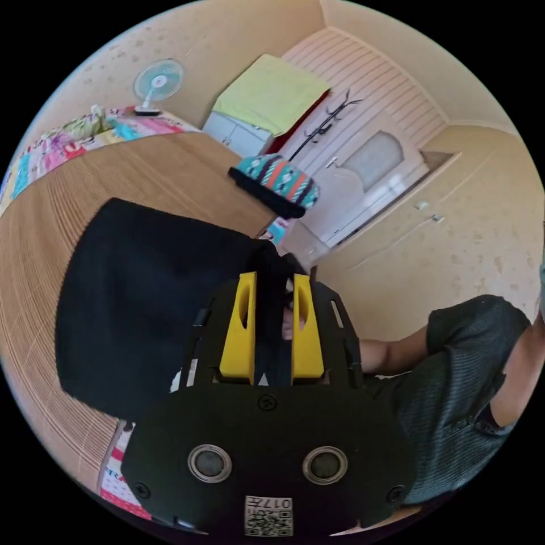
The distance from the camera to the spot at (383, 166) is 145.5 cm.
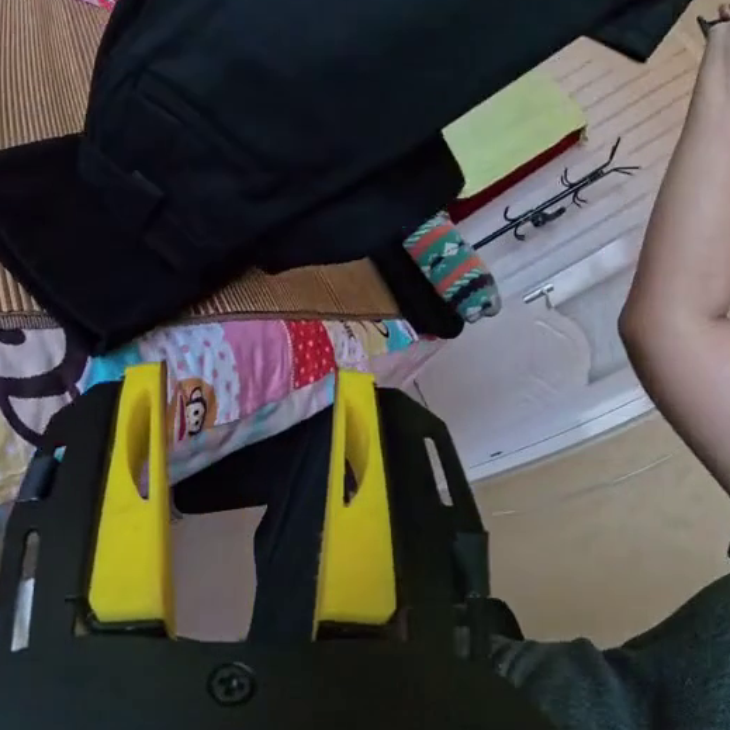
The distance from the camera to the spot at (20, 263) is 20.9 cm.
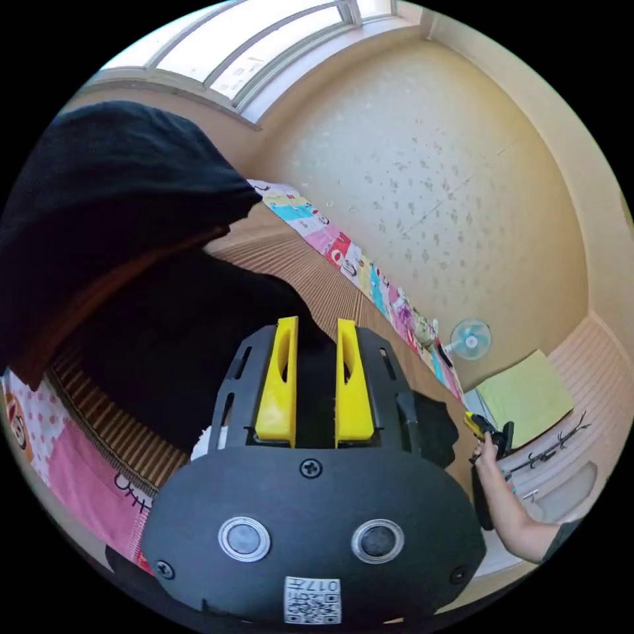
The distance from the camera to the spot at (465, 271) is 121.9 cm.
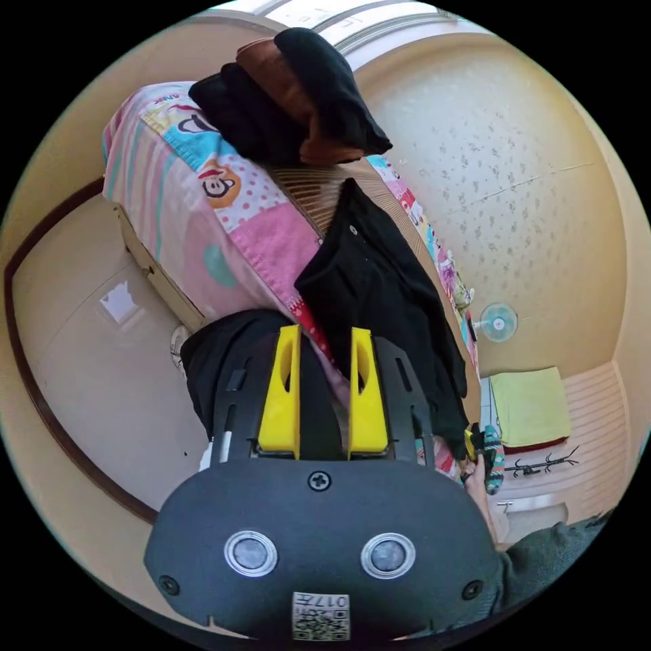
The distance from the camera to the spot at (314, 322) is 24.3 cm.
